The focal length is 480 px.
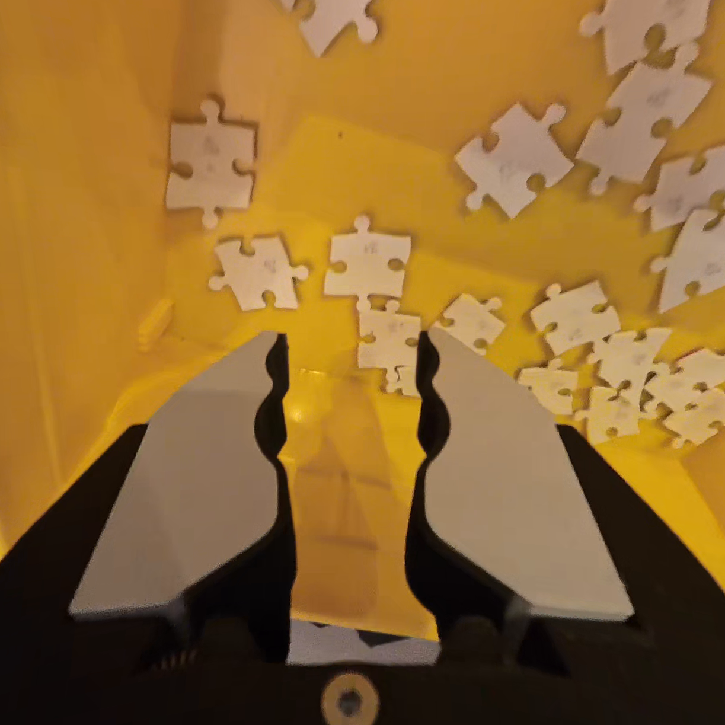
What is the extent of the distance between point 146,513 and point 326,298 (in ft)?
0.421

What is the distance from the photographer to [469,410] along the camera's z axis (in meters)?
0.095

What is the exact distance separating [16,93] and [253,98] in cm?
7.6

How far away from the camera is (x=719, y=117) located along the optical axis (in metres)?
0.150

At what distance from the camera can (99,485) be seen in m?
0.077

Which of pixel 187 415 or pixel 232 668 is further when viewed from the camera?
pixel 187 415

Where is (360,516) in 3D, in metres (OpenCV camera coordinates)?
(-0.001, 0.056, 0.170)

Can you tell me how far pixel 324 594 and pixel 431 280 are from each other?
11.7 centimetres

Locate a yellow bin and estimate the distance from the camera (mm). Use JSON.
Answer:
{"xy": [42, 124], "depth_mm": 93}

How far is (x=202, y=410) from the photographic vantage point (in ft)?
0.310

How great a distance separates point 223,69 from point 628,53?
116 millimetres

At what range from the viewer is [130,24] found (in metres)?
0.113

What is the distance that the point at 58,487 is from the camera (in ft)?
0.465

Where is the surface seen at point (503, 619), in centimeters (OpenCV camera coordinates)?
(1.8, 3.4, 6.3)

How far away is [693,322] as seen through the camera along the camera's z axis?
0.641 ft

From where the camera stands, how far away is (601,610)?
0.200ft
